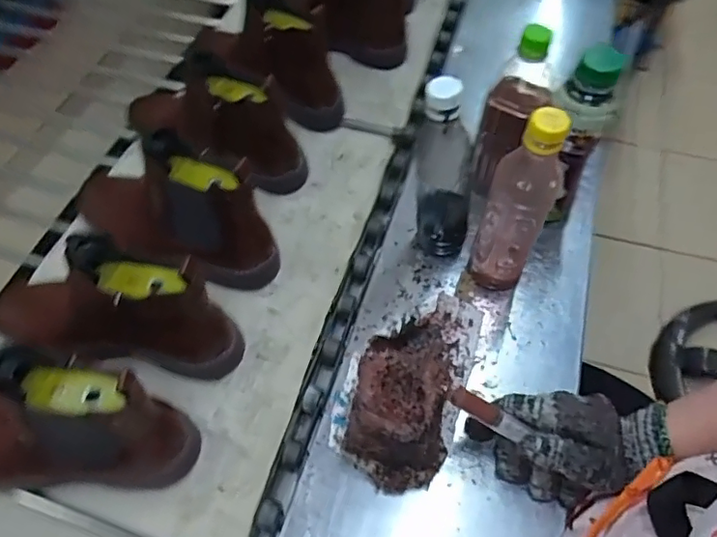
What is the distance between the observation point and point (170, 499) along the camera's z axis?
51.0cm

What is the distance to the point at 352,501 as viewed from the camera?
479 millimetres

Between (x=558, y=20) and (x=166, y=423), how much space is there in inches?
61.33

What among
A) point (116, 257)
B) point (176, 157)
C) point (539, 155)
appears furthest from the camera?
point (176, 157)

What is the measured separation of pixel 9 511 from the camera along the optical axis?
50.4 cm

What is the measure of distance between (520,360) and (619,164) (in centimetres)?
138.2

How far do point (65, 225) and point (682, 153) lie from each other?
1752 mm

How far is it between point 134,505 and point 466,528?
30.4cm

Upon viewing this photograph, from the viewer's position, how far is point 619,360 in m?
1.586

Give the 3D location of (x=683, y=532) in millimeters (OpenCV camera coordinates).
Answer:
(203, 165, 340)

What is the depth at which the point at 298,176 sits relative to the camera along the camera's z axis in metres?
0.703

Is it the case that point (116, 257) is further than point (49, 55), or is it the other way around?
point (49, 55)

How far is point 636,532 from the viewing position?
0.362 metres

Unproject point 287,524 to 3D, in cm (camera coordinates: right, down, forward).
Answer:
(-6.1, 22.1, 47.1)

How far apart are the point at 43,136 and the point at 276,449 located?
0.588m

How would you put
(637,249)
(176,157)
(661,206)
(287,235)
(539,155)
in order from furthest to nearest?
(661,206) > (637,249) > (287,235) > (176,157) > (539,155)

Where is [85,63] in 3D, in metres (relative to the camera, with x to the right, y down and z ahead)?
(-0.447, -0.336, 0.893)

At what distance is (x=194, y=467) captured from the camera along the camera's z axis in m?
0.520

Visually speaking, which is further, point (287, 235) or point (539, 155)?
point (287, 235)

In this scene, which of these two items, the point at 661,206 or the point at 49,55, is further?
the point at 661,206

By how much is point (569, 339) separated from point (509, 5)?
3.904ft

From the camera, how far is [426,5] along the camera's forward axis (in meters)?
0.941

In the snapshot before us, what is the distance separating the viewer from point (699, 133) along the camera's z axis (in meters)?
1.740
